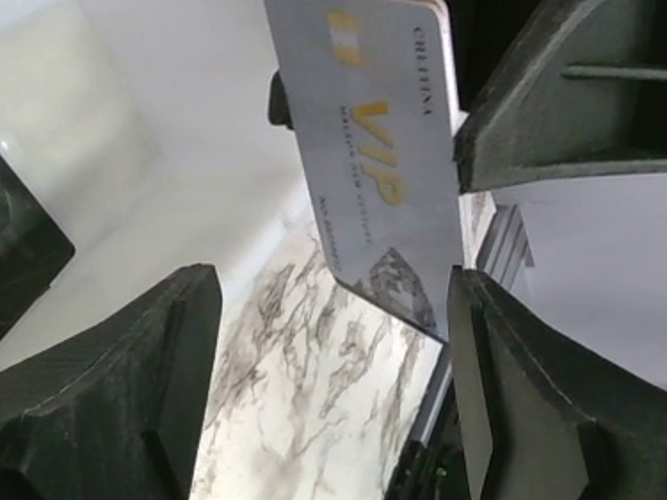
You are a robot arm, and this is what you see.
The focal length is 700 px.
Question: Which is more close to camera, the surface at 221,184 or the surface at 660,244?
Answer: surface at 221,184

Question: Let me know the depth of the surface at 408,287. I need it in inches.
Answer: 6.7

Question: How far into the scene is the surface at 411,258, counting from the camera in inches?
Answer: 6.4

